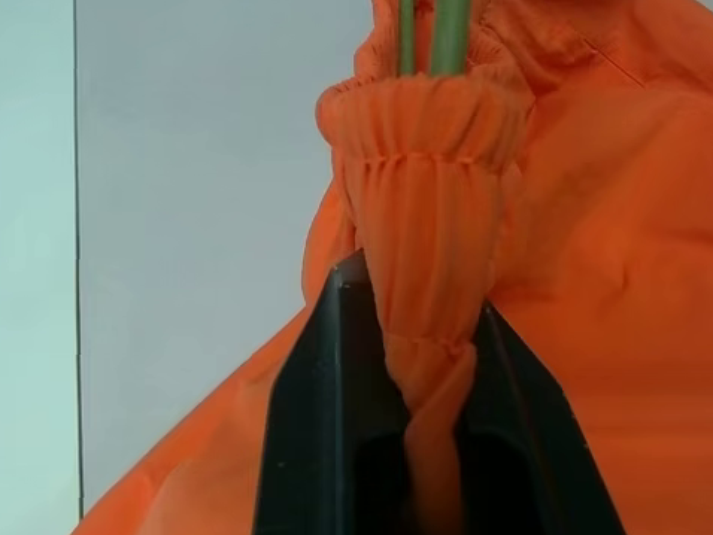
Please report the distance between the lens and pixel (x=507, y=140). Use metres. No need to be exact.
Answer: 0.06 metres.
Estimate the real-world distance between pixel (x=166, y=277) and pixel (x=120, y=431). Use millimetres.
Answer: 80 millimetres.
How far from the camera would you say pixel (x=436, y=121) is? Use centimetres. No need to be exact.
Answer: 6 centimetres.
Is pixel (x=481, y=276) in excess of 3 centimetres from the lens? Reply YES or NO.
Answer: YES.
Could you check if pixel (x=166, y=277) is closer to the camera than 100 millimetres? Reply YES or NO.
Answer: NO.
